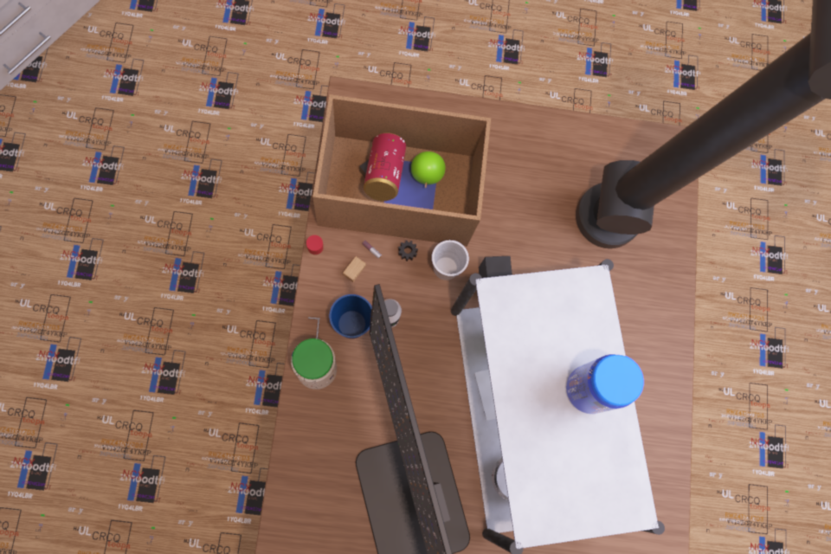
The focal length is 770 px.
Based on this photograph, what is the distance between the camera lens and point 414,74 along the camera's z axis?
2.48m

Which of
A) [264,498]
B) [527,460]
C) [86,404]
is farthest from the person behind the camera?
[86,404]

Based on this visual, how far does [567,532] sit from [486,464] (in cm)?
28.6

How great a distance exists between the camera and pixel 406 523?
139.2 centimetres

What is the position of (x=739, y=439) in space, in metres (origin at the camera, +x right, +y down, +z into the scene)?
(0.958, 0.479, 2.273)

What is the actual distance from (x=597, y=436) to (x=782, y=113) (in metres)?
0.54

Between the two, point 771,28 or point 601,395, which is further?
point 771,28

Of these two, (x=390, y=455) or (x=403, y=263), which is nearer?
(x=390, y=455)

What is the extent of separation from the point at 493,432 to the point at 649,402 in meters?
0.31

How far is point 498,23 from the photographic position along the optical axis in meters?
2.54

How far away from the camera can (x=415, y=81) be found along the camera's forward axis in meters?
2.47

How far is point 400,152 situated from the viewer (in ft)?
4.81

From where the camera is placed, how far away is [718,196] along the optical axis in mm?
2456

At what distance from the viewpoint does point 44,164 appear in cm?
231.3

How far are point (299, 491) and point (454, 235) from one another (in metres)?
0.56

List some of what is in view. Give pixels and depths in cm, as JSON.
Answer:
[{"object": "monitor", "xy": [389, 470], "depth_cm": 141.2}, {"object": "jar", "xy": [605, 384], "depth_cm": 108.0}]

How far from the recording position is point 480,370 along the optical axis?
147.2 cm

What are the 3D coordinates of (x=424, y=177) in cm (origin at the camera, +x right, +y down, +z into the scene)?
(1.8, -19.5, 150.1)
